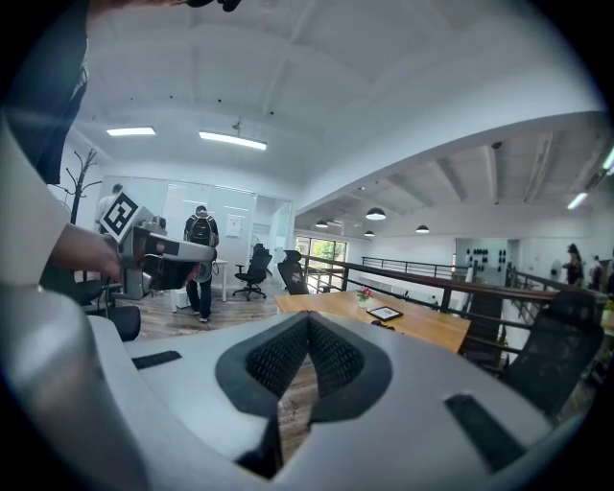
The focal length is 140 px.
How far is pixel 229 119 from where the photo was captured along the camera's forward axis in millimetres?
2248

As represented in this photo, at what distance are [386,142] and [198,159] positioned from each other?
3.963 meters

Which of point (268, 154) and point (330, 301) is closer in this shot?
point (330, 301)

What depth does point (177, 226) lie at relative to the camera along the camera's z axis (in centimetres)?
263.1

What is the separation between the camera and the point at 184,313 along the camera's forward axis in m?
1.648

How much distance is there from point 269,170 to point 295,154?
84.8 cm

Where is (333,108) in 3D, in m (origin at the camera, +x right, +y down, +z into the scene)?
(0.477, -2.624, 2.207)

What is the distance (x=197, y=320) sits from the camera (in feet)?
5.182

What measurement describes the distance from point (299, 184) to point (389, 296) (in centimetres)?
356.4

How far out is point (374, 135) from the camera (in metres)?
1.599

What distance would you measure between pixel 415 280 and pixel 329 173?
2.316 metres

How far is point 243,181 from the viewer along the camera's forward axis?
3247mm

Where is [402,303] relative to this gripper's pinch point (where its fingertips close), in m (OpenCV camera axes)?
(0.776, 0.446, 0.913)

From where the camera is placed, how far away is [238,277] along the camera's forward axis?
2.750 m

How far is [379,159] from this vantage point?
1525 millimetres

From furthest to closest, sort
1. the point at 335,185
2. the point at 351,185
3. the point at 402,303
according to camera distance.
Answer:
the point at 335,185 → the point at 351,185 → the point at 402,303

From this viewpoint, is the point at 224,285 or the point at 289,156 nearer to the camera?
the point at 224,285

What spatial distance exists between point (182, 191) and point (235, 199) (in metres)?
1.319

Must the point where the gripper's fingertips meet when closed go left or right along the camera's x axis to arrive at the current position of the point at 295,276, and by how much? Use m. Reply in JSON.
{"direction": "left", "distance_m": 0.176}

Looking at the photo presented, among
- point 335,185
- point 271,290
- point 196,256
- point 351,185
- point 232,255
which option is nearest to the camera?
point 196,256

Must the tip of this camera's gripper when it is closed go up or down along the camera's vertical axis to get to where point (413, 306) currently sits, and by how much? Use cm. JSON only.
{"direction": "down", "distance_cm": 45.4}

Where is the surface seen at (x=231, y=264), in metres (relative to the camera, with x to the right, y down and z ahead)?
(-1.804, 0.498, 3.130)

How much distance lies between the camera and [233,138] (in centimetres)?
196.0

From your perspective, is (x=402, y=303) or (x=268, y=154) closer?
(x=402, y=303)

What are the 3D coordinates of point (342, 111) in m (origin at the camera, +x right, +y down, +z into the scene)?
(0.649, -2.582, 2.229)

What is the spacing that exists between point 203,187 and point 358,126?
3.473 meters

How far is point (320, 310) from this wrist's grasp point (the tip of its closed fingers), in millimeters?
855
